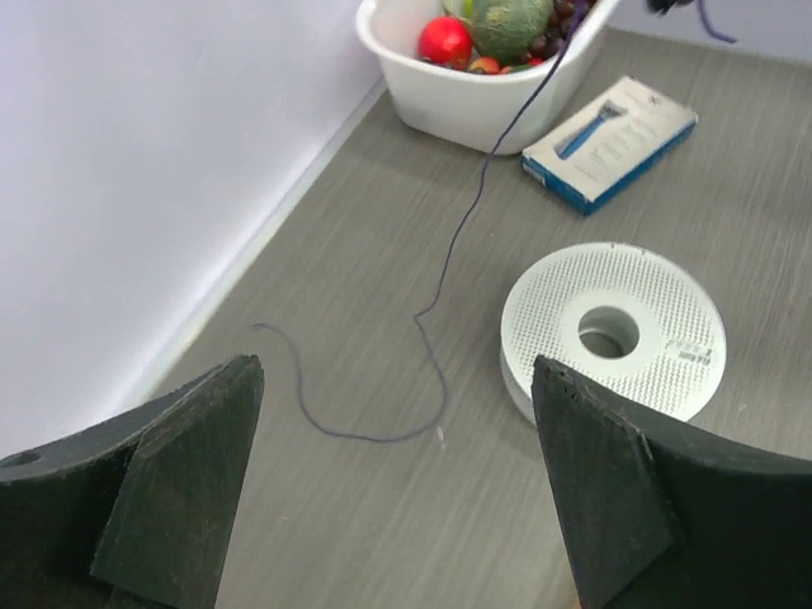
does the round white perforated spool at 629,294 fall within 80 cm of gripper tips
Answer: yes
